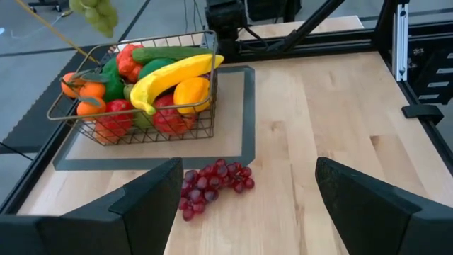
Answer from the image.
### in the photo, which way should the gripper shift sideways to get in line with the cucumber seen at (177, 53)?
left

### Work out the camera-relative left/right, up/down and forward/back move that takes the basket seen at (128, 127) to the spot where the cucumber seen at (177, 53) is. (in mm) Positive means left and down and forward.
-93, -141, 2

